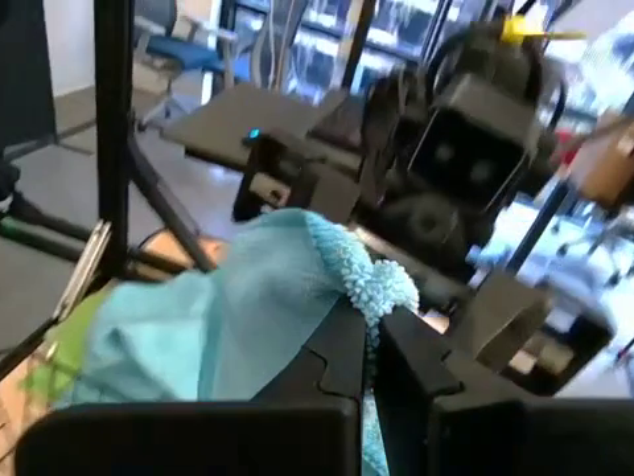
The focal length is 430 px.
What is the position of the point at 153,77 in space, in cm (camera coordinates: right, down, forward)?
(-120.3, -118.6, 317.4)

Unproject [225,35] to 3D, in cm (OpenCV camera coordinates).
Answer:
(-64.1, -142.1, 299.5)

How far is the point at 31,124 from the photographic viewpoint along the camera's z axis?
8.179 ft

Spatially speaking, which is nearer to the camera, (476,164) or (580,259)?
(476,164)

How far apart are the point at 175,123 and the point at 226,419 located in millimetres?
1221

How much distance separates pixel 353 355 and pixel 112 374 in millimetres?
552

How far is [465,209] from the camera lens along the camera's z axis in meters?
0.205

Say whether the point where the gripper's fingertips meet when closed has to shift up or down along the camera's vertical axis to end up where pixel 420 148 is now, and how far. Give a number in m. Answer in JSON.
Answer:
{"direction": "up", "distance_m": 0.061}

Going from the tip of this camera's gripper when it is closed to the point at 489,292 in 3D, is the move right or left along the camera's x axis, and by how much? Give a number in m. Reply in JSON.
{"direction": "right", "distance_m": 0.056}

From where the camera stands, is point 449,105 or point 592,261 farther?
point 592,261

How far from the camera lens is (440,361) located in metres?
0.068

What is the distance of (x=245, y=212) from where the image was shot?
0.761ft

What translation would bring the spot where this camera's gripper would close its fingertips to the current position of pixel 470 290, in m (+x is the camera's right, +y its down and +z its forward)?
(0.058, 0.006, 0.089)

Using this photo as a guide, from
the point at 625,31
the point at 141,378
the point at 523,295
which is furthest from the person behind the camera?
the point at 625,31

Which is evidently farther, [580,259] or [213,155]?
[580,259]

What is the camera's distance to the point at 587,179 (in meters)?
2.048

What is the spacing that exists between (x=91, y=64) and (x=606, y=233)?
4.234 m

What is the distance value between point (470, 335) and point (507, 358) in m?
0.031

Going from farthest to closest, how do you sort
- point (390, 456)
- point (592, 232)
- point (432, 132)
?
1. point (592, 232)
2. point (432, 132)
3. point (390, 456)

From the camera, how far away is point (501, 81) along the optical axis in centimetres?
22.6

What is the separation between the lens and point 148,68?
3.147 meters

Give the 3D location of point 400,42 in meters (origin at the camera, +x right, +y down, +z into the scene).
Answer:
(0.648, -1.503, 3.260)

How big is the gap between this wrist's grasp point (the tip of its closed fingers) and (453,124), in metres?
0.114

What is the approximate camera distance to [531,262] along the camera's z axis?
9.741 ft

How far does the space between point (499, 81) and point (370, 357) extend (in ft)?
0.644

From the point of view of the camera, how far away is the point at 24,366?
56.0cm

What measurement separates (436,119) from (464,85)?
2.2 centimetres
